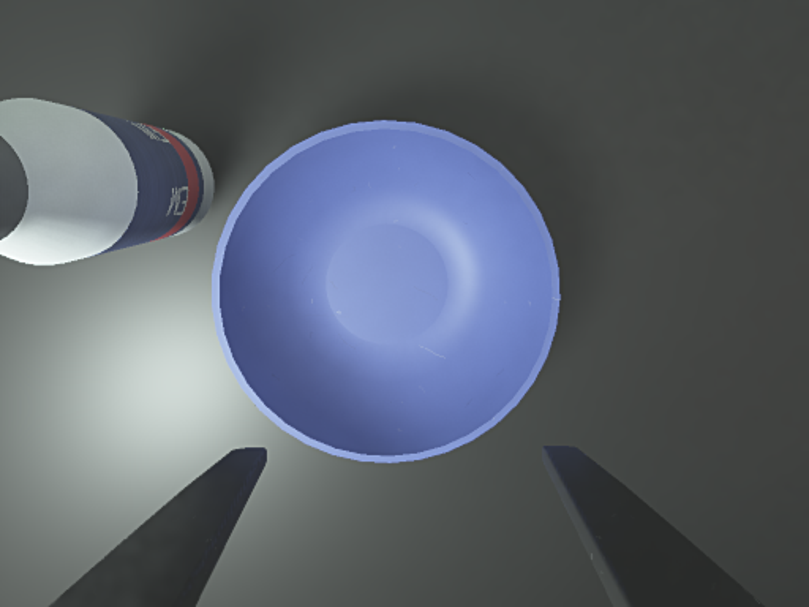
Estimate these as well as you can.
1. how much do i slide the jaws over and up or down so they're lined up on the bowl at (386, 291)
0.9 cm left, 1.1 cm up.
2. What translation of the gripper, in its own frame, lands the fingertips on the bottle?
A. 8.5 cm right, 5.9 cm down, 4.2 cm forward
B. 8.5 cm left, 5.9 cm down, 4.2 cm forward
C. 8.5 cm left, 5.9 cm up, 4.2 cm forward
D. 8.5 cm right, 5.9 cm up, 4.2 cm forward
C. 8.5 cm left, 5.9 cm up, 4.2 cm forward
3. Fingertip proximity: the spot at (763, 541) or the spot at (411, 380)?
A. the spot at (411, 380)
B. the spot at (763, 541)
A. the spot at (411, 380)
4. Find the depth of the bowl.
A. 10.0 cm
B. 26.9 cm
C. 16.4 cm
B. 26.9 cm
5. How much should the hand move in the plane at right angles to the fingers to point right at the spot at (421, 15)?
A. 0.7 cm right, 12.9 cm up
B. 0.7 cm right, 12.9 cm down
A. 0.7 cm right, 12.9 cm up
6. Estimate depth: the spot at (421, 15).
A. 24.9 cm
B. 14.6 cm
A. 24.9 cm
